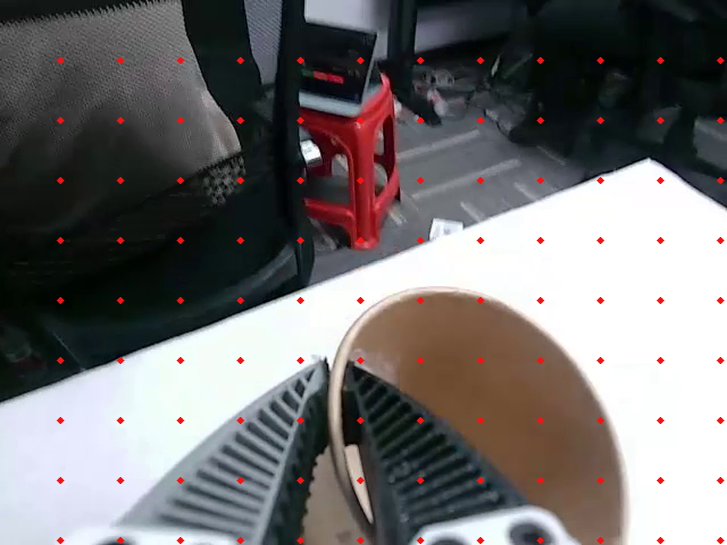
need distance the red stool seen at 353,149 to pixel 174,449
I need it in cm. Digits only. 62.9
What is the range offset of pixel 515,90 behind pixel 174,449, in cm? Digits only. 98.5
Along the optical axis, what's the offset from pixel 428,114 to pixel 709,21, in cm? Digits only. -39.8
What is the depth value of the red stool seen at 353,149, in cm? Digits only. 87.0
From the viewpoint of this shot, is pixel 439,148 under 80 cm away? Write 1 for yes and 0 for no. 0
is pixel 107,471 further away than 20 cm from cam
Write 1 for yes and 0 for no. 1
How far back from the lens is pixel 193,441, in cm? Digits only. 34.2
